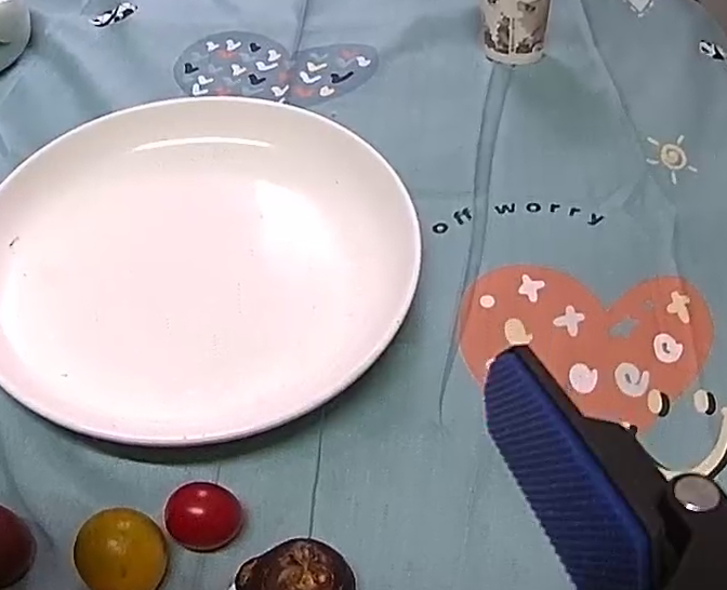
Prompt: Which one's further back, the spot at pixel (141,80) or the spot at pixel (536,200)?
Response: the spot at pixel (141,80)

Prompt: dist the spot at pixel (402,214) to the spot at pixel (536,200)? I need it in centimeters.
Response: 10.7 cm

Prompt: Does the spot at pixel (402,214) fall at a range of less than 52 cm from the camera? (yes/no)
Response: yes

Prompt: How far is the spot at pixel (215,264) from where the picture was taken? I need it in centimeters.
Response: 37.0 cm

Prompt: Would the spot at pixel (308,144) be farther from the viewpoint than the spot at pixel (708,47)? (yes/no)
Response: no

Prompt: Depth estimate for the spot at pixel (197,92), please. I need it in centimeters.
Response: 48.9 cm

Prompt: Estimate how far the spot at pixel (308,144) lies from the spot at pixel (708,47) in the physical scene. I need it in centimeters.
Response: 41.1 cm

